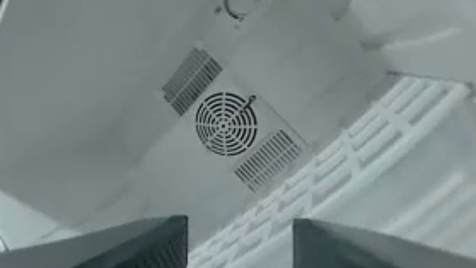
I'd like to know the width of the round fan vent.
Edge to edge, the round fan vent spans 79mm.
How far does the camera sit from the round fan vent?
The distance from the camera to the round fan vent is 324mm.
